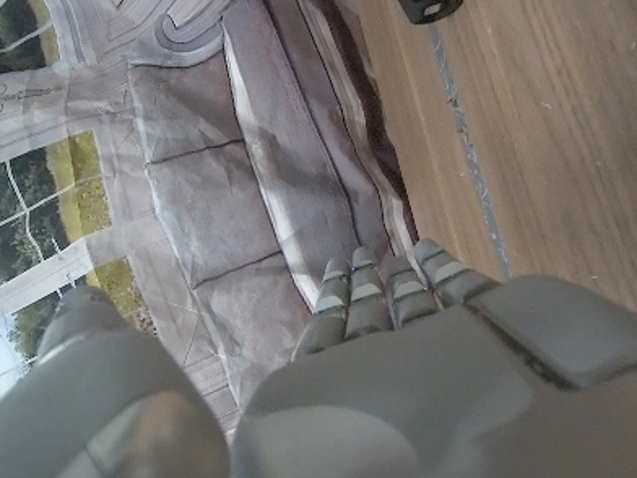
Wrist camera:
The distance from the camera to the spot at pixel <228, 337> comes out to 55.7cm.
The 3D distance between the spot at pixel <148, 195> and the spot at pixel <330, 256> comes to 28.0cm.
The image puts the spot at pixel <330, 256> at a depth of 58.0cm.
